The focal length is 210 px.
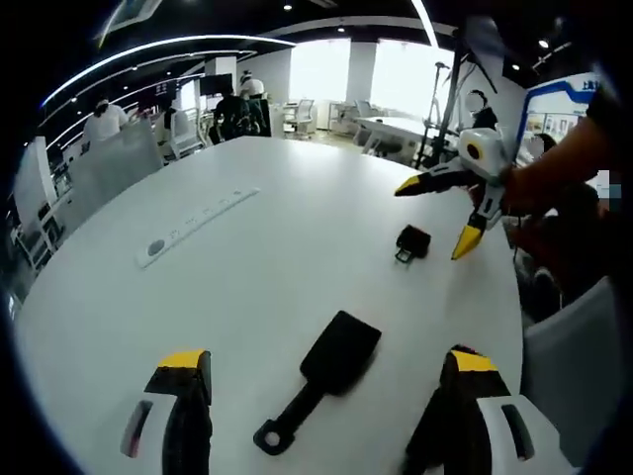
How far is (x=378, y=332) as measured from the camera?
18.9cm

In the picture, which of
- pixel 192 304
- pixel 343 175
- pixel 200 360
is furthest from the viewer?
pixel 343 175

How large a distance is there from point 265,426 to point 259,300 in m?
0.146

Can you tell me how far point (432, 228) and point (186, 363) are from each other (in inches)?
16.51

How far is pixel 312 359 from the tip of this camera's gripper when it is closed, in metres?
0.066

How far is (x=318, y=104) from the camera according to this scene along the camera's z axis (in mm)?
3990

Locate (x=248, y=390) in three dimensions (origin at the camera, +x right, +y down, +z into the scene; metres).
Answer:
(-0.075, 0.133, 0.161)

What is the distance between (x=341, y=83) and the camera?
349.3 centimetres

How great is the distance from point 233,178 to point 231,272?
33.2cm

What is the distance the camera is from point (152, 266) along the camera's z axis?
0.258 meters

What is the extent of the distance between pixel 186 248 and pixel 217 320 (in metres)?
0.158

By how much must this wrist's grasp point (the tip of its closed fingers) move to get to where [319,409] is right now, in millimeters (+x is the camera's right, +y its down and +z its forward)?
(-9, 86, 39)

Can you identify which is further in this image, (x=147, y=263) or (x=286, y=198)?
(x=286, y=198)

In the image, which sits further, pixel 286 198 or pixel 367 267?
pixel 286 198

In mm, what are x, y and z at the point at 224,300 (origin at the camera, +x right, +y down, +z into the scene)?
(-127, 59, 233)

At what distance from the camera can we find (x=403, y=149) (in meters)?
2.391

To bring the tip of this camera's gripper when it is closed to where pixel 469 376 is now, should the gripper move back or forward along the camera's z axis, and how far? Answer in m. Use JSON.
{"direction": "back", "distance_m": 0.052}

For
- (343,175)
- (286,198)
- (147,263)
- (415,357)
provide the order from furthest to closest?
(343,175), (286,198), (147,263), (415,357)

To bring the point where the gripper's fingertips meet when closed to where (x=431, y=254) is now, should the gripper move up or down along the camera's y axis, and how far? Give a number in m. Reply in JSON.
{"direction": "up", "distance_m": 0.055}

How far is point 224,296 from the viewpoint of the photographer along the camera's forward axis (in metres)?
0.237

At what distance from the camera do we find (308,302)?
0.796 ft

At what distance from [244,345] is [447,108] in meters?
1.050

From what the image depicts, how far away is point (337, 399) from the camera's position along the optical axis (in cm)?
16.3

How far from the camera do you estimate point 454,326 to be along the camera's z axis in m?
0.221

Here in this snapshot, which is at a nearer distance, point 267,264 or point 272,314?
point 272,314

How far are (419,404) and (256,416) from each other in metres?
0.159

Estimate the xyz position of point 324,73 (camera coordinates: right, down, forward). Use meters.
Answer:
(-0.034, -4.090, 3.488)
